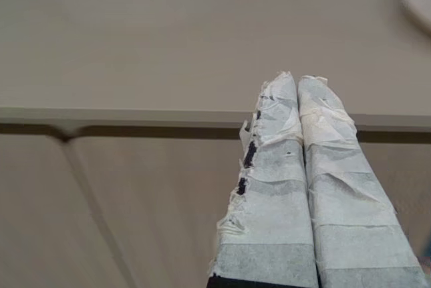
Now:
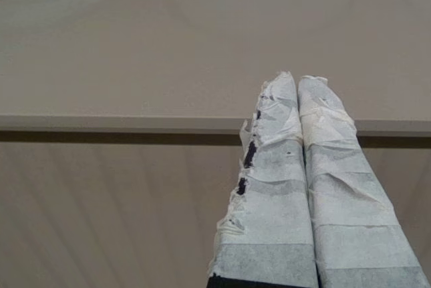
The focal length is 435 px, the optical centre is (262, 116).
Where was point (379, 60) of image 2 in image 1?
[181, 53]
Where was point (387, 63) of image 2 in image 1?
[187, 57]
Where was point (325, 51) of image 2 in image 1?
[134, 45]
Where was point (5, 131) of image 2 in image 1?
out of view
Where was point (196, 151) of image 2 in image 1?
out of view
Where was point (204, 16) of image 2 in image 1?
[36, 10]
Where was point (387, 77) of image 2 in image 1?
[181, 70]
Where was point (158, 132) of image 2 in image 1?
out of view
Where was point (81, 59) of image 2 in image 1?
out of view
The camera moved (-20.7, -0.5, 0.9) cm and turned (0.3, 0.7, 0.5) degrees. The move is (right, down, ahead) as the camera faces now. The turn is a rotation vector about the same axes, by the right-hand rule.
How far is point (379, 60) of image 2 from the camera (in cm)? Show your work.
Same point in image 1: (181, 53)
Lens distortion: small
With the camera's turn undone = (181, 53) rotated by (-0.3, -0.7, -0.5) degrees = (175, 56)
Parallax in x = 175 - 379 = -204 px
Pixels from centre = 175 - 262 = -87 px
Depth = (focal length * move right - pixels from centre * move ahead) / parallax = (435 * (-20.7) - (-87) * 0.9) / (-204) = (-9004.5 - (-78.3)) / (-204) = -8926.2 / (-204) = 43.8 cm
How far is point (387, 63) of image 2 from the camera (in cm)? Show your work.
Same point in image 1: (187, 57)
Lens distortion: small
With the camera's turn undone = (187, 57) rotated by (-0.3, -0.7, -0.5) degrees = (181, 60)
Parallax in x = 181 - 387 = -206 px
Pixels from centre = 181 - 262 = -81 px
Depth = (focal length * move right - pixels from centre * move ahead) / parallax = (435 * (-20.7) - (-81) * 0.9) / (-206) = (-9004.5 - (-72.9)) / (-206) = -8931.6 / (-206) = 43.4 cm
